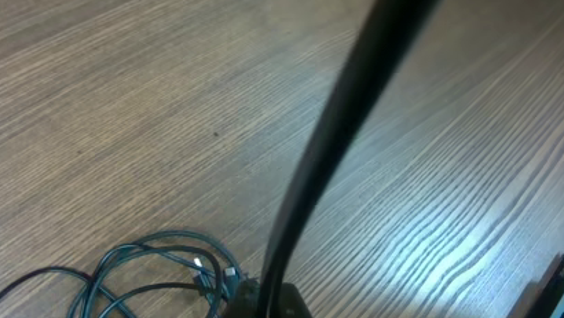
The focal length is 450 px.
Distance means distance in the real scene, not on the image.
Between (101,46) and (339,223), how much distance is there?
0.26 m

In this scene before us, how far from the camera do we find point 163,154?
35.9 centimetres

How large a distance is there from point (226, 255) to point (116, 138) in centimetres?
12.9

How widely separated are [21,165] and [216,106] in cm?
15.7

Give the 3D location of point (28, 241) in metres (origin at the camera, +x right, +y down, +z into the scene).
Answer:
(-0.177, 0.058, 0.307)

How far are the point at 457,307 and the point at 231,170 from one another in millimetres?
280

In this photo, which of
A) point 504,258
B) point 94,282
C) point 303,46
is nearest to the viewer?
point 94,282

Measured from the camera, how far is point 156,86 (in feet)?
1.20

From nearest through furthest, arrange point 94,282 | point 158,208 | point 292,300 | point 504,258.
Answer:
point 292,300 < point 94,282 < point 158,208 < point 504,258

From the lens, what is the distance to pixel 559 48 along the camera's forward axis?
2.060 ft

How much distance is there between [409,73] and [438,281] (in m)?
0.22

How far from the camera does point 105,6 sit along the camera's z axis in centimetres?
35.7

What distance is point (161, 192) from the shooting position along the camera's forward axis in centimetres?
35.3

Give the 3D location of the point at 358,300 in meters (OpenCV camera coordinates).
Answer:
(0.070, 0.130, 0.416)

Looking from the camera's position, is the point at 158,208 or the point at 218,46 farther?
the point at 218,46

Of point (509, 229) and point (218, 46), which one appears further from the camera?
point (509, 229)

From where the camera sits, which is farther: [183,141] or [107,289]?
[183,141]

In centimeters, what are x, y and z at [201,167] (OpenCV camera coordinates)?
(-6.7, 0.7, 37.1)

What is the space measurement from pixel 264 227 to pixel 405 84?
0.746ft

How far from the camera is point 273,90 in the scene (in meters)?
0.41

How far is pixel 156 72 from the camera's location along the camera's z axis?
36.8cm

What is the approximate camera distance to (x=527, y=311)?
1.681 ft

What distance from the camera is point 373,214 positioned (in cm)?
44.0
